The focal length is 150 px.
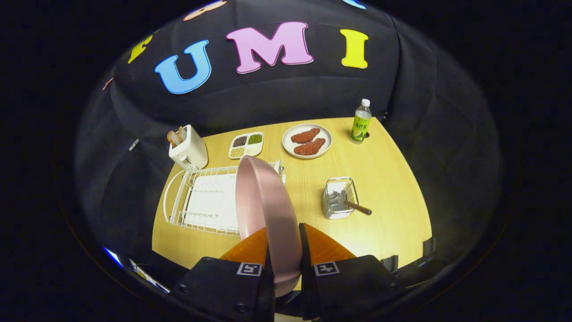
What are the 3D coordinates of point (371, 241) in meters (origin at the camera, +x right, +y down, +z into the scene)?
(0.235, 0.245, 0.317)

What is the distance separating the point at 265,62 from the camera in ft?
1.582

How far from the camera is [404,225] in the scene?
317 millimetres

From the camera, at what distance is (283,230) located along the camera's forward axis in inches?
3.54

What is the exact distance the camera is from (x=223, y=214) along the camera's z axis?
42.5 cm

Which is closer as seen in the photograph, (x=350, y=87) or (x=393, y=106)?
(x=350, y=87)

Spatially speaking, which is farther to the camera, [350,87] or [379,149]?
[350,87]

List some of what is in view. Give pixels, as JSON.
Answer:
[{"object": "white wire dish rack", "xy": [196, 201]}, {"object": "round pink plate", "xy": [263, 201]}]

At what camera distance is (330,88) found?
2.088 ft

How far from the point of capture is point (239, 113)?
0.706m

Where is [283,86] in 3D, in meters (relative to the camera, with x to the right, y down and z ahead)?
(-0.028, -0.447, 0.607)

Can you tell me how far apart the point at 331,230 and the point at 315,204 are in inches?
4.01

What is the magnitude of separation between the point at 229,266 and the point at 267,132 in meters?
0.672

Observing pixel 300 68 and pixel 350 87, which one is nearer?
pixel 300 68

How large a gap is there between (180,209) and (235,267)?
0.577 meters

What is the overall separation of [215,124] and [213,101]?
0.172 m

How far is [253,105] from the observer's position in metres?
0.680

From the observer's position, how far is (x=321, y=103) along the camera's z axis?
720 mm
